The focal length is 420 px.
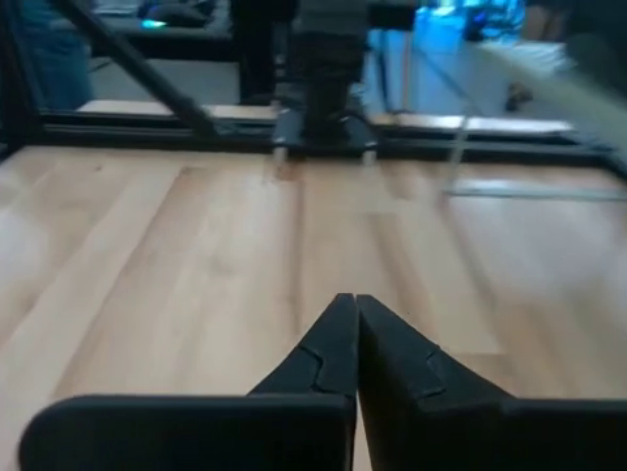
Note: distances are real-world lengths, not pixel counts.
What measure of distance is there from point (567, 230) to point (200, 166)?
1.287 ft

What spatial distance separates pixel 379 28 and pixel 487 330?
766mm

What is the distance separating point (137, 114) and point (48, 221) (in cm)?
23.4

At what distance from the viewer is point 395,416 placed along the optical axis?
6.6 cm

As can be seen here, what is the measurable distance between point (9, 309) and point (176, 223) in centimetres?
14.3

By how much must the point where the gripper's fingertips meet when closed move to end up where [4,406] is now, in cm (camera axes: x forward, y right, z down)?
(12.1, -18.0, 7.4)

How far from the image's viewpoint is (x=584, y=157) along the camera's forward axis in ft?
1.756

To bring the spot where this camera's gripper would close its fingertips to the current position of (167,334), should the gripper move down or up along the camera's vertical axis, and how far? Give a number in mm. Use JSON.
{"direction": "down", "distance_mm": 45}

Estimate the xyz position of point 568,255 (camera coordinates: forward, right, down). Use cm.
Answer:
(37.3, 22.9, 1.8)

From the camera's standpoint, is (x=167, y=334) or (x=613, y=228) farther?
(x=613, y=228)

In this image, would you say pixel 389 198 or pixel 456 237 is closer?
pixel 456 237

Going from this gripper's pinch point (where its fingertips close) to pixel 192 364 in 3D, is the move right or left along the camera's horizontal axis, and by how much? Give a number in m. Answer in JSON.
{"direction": "left", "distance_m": 0.086}

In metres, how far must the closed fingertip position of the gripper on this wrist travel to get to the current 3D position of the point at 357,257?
0.249

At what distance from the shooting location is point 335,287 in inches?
12.72

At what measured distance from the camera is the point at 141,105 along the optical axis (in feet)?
2.093

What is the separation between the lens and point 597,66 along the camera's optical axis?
0.850 feet

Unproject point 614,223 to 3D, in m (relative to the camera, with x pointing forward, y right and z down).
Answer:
(0.426, 0.309, -0.013)

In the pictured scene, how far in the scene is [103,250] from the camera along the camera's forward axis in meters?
0.347

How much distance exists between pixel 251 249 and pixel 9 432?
0.646 ft

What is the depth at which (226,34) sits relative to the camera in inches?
33.89

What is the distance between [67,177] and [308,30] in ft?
0.973

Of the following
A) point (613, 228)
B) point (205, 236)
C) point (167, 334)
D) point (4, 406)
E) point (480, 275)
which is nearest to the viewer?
point (4, 406)

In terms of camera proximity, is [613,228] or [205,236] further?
[613,228]

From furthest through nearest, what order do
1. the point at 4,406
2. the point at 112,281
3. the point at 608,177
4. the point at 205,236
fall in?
the point at 608,177, the point at 205,236, the point at 112,281, the point at 4,406

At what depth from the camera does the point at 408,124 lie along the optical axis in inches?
24.00

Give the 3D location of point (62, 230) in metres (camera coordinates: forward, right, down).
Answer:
(0.367, -0.218, -0.004)

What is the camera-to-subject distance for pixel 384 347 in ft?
0.243
